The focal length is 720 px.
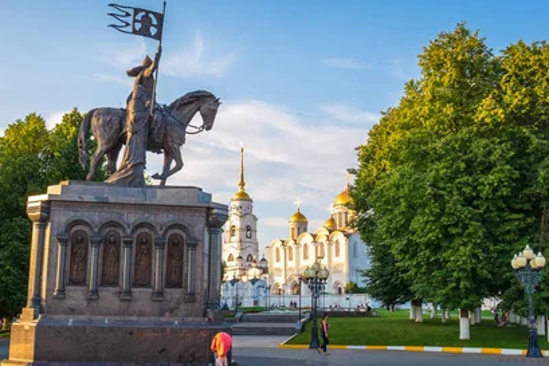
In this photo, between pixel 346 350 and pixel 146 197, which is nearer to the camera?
pixel 146 197

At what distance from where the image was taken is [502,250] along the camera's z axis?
29.5 m

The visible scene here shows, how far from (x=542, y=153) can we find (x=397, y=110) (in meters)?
10.3

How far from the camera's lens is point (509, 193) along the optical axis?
2903cm

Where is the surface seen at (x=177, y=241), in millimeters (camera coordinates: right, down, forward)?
(-2309, 1409, 17157)

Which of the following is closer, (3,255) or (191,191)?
(191,191)

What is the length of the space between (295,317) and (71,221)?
4023 centimetres

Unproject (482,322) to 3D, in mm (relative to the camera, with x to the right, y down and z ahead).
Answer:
(13780, 9241, 47814)

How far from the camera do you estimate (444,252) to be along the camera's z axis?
2939cm

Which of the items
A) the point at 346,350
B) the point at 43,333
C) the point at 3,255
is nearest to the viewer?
the point at 43,333

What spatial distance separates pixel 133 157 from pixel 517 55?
64.0ft

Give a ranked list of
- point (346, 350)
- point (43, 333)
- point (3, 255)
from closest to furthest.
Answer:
point (43, 333) → point (346, 350) → point (3, 255)

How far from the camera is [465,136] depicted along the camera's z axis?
30.0 meters

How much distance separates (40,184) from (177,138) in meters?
21.5

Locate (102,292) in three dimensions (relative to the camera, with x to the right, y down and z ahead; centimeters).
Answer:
(-395, 253, 1653)

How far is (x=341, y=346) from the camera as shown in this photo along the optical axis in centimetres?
3239

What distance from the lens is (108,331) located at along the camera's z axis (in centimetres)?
1593

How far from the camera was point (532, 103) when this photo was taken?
30074 mm

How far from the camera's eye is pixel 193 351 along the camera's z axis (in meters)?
16.2

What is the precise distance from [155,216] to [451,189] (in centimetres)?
1601

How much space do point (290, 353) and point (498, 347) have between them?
27.6 ft

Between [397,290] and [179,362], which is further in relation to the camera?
[397,290]

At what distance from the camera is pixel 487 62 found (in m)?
31.9
